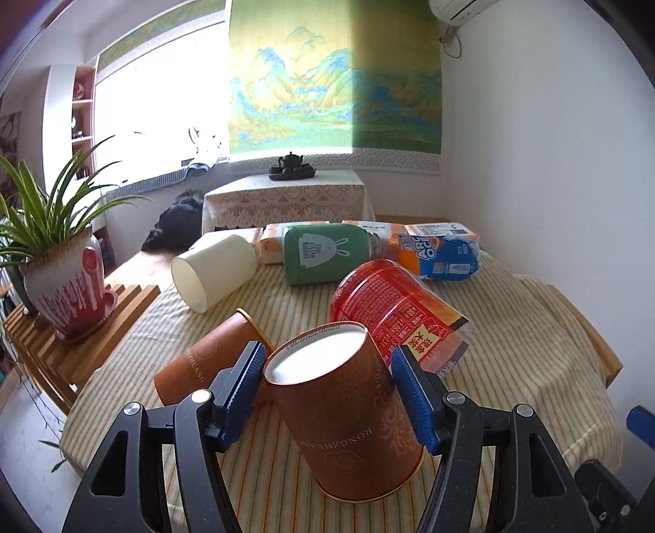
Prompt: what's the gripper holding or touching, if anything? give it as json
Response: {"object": "brown paper cup", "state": "between the fingers, contact unclear"}

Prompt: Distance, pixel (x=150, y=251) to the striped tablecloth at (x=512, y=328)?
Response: 170.8 centimeters

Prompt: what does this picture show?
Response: a gripper with blue-tipped fingers is reaching over a table with a striped cloth, where paper cups, cans and other drink containers are lying around in a bright room.

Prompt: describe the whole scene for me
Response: a table covered with a striped cloth holds brown and white cups, a red can, a green container and some orange packaging, many of them tipped over. a potted plant with long green leaves sits on a wooden slatted surface to the left. behind the table there's a window with a landscape-painted blind and a small cloth-covered table with a dark teapot on it.

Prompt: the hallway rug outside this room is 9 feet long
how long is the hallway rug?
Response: 9 feet

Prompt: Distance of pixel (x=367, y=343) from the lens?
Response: 10.0 centimeters

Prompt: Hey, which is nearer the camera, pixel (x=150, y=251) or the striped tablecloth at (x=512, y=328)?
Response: The striped tablecloth at (x=512, y=328)

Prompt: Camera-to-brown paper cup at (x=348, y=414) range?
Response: 9.0 centimeters

